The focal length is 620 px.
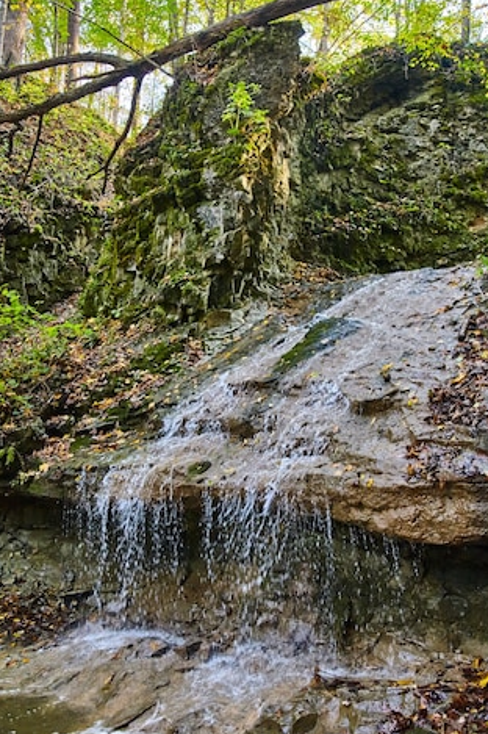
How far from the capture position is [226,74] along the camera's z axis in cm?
1073

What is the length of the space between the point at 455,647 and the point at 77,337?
7.10 meters

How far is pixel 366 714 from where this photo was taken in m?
4.15

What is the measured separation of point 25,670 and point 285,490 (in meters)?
2.76

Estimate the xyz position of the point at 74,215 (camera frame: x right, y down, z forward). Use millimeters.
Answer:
(-3725, -3334, 13803)

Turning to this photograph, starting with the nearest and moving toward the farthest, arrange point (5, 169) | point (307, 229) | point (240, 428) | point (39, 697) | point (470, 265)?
point (39, 697)
point (240, 428)
point (470, 265)
point (307, 229)
point (5, 169)

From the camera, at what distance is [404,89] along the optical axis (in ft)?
46.3

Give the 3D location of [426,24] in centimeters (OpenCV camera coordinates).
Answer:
(322, -605, 1096)

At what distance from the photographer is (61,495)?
6.84m

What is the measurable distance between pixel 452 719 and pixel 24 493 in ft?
17.0

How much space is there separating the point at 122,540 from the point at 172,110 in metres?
7.94

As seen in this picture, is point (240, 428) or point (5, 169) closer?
point (240, 428)

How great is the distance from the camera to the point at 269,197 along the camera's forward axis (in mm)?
10158

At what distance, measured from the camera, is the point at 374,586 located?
204 inches

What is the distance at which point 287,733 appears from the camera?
4.10m

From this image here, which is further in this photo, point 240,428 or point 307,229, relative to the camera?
point 307,229

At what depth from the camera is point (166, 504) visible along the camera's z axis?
6067mm

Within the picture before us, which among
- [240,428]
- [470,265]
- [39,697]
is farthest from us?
[470,265]

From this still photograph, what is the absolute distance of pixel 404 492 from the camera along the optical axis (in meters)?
4.75

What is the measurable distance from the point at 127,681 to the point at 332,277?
7512 millimetres

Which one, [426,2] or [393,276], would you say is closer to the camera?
[393,276]

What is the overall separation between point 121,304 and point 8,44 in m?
9.22

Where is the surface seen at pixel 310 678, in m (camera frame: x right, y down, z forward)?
(0.51, 2.40, 4.77)
